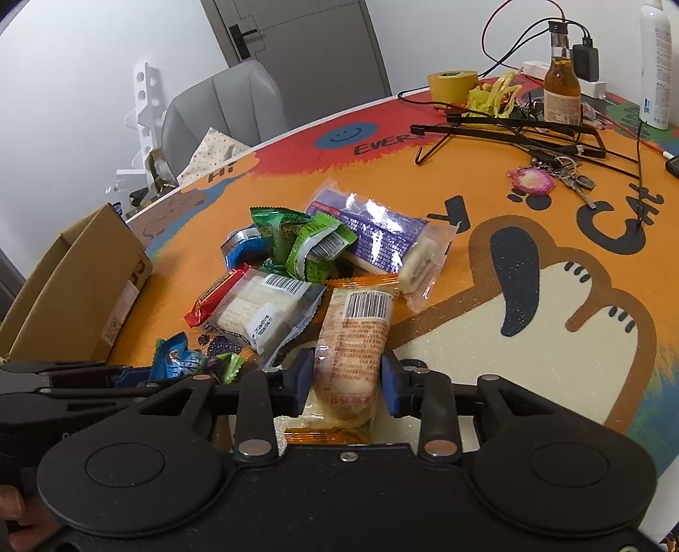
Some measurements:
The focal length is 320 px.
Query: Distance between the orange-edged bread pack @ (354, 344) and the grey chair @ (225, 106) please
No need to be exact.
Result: Roughly 112 cm.
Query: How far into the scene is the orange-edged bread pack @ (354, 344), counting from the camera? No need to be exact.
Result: Approximately 14 cm.
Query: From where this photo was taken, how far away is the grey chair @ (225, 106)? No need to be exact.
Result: About 95 cm.
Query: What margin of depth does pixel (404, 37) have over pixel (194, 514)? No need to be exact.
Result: by 118 cm
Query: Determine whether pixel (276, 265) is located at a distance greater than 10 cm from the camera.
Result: yes
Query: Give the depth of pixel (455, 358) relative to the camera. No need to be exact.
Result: 17 cm.
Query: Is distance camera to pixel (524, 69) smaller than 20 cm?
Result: no
